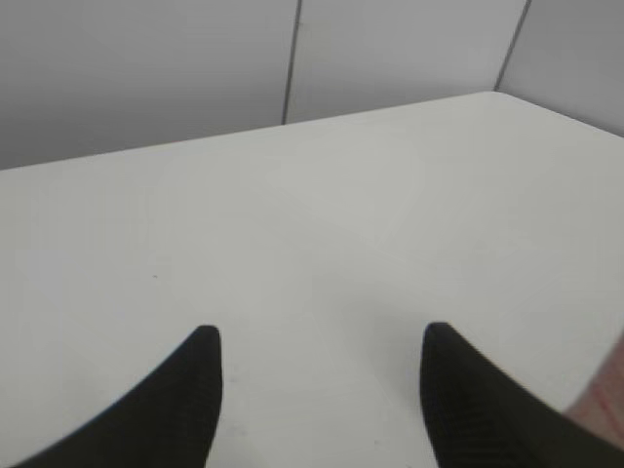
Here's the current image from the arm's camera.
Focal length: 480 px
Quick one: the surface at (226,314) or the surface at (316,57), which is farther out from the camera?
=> surface at (316,57)
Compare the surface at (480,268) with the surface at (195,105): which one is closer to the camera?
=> surface at (480,268)
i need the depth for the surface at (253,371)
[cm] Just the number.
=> 25.4
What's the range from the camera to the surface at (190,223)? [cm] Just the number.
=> 35.1
